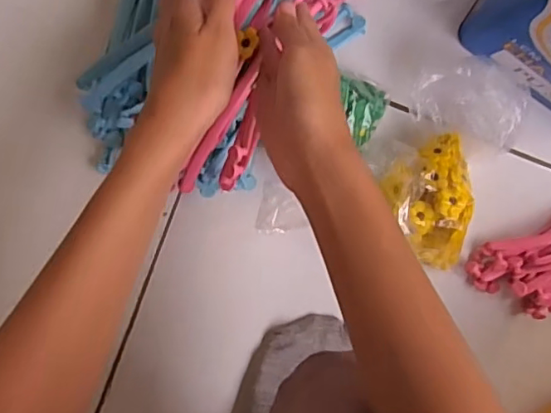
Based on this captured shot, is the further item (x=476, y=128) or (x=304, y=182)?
(x=476, y=128)

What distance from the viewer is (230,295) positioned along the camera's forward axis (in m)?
0.519

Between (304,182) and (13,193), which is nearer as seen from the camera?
(304,182)

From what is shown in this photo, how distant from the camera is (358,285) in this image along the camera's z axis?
28.2 centimetres

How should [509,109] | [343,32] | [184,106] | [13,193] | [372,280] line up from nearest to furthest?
[372,280] < [184,106] < [509,109] < [343,32] < [13,193]

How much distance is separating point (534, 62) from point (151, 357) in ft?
1.349

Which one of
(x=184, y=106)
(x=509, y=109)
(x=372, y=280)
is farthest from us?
(x=509, y=109)

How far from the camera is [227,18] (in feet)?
1.069

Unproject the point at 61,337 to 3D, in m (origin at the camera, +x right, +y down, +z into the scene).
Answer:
(-0.101, 0.062, 0.294)

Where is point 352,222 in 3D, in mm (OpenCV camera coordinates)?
(41, 8, 284)

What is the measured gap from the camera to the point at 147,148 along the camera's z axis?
0.309 metres

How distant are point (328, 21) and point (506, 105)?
6.58 inches

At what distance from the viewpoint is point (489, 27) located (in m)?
0.458

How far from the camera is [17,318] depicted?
29.8cm

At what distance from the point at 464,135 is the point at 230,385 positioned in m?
0.306

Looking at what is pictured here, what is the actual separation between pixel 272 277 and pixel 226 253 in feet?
0.154

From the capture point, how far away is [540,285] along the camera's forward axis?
0.477 m

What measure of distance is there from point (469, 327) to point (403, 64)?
248mm

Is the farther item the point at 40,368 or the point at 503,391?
the point at 503,391

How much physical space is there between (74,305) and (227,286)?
0.755 ft

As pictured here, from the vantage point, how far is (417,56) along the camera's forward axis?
48.6 centimetres

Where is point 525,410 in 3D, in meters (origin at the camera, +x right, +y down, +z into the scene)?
(0.235, 0.189, 0.509)

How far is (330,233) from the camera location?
29.4 cm
